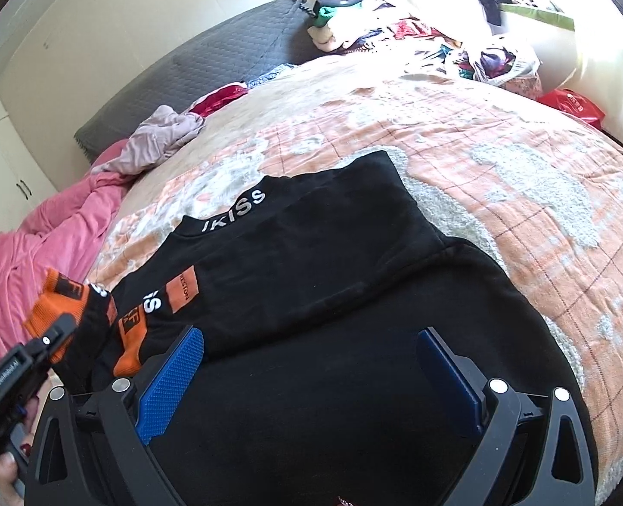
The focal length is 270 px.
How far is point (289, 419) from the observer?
0.436 ft

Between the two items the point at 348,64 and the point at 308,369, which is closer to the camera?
the point at 308,369

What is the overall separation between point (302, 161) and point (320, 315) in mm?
264

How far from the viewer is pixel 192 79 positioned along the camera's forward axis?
1.495 meters

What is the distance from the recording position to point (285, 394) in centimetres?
14.5

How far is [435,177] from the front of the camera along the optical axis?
9.37 inches

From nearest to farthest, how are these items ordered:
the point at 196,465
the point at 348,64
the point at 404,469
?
the point at 404,469 → the point at 196,465 → the point at 348,64

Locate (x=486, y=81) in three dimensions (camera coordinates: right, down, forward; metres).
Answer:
(0.851, -0.838, 0.870)

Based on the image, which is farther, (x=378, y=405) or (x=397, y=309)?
(x=397, y=309)

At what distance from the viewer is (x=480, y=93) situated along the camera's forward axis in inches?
13.42

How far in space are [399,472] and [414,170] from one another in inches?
10.49

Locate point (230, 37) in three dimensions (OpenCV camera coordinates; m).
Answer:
(-0.583, -1.572, 1.377)

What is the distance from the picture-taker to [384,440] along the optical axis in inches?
4.28

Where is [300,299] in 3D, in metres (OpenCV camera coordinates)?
(-0.008, 0.035, 0.194)

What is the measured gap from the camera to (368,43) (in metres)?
1.118

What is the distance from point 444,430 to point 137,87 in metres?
2.370

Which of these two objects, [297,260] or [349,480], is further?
[297,260]

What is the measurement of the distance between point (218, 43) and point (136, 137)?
1.134 m

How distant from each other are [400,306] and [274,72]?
1.844 meters

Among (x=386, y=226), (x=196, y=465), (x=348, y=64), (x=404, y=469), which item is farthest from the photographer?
(x=348, y=64)

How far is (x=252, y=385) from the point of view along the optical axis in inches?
6.14

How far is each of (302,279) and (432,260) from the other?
0.325ft

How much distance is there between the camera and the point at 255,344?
0.600 ft
